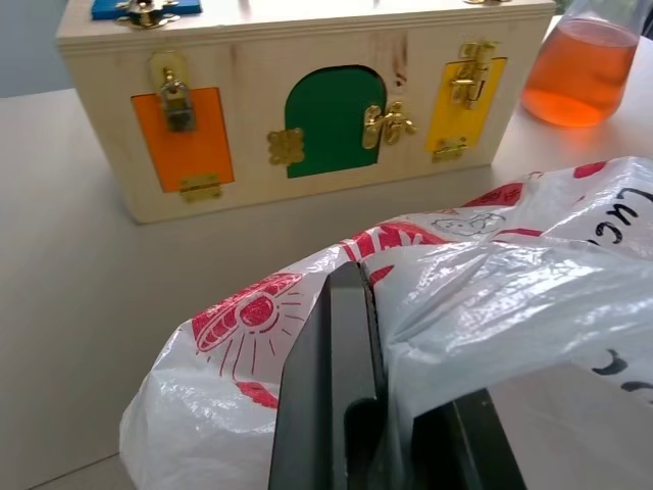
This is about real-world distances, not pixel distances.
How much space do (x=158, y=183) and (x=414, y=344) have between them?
9.20 inches

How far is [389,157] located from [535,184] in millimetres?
165

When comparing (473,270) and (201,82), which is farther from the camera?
(201,82)

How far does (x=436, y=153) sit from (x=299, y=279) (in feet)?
0.718

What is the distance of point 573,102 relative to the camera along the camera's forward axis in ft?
1.152

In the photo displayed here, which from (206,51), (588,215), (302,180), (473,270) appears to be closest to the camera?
(473,270)

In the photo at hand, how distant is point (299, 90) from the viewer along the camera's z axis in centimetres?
23.5

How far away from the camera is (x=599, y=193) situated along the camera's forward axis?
112 millimetres

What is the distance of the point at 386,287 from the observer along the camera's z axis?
3.02 inches

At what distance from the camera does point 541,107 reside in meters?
0.370

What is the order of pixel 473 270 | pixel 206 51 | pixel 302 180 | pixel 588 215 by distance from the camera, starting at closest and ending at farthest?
pixel 473 270
pixel 588 215
pixel 206 51
pixel 302 180

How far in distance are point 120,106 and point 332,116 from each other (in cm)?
12.1

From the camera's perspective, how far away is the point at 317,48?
215mm

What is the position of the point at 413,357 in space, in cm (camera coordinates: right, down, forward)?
(1.3, 1.7, 6.2)

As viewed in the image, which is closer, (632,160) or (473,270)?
(473,270)

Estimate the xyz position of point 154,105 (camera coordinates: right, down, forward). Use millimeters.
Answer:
(-94, -77, 217)

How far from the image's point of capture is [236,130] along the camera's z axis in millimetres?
243

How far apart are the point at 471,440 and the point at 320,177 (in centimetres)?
24.7

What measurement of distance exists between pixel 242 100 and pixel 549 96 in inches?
11.23

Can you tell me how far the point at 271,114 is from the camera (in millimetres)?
241

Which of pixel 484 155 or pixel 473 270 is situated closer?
pixel 473 270

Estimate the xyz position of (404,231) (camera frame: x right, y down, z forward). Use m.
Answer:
(0.024, -0.005, 0.127)

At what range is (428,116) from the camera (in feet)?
0.906
